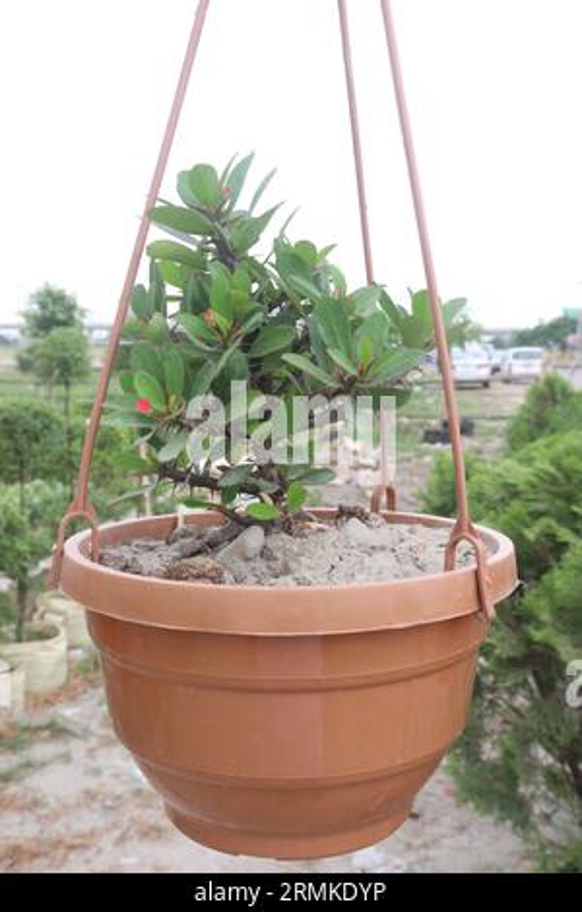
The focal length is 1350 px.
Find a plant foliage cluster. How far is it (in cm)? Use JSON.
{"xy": [249, 342], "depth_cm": 82.9}
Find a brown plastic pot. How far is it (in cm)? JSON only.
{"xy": [284, 693], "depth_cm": 74.0}
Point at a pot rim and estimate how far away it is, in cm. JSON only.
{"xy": [278, 600], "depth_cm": 71.5}
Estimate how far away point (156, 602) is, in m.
0.736
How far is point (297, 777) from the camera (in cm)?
74.6
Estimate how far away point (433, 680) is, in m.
0.774
